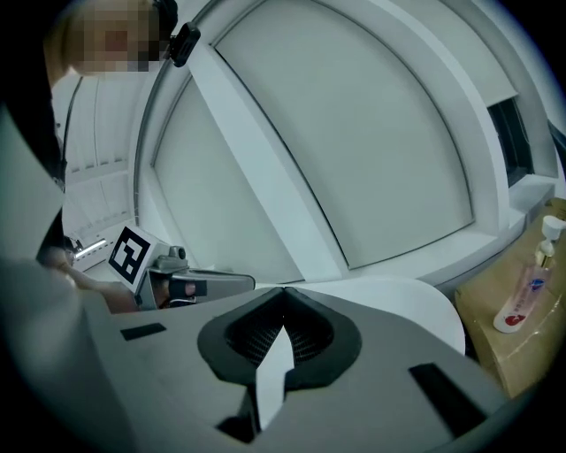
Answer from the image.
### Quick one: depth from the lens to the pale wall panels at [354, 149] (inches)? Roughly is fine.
~21 in

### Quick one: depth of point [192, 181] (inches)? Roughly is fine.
~45 in

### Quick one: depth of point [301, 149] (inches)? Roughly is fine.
~25 in

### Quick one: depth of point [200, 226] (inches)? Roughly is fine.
~52 in

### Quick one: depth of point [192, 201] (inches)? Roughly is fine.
~49 in

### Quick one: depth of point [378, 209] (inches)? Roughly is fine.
~23 in

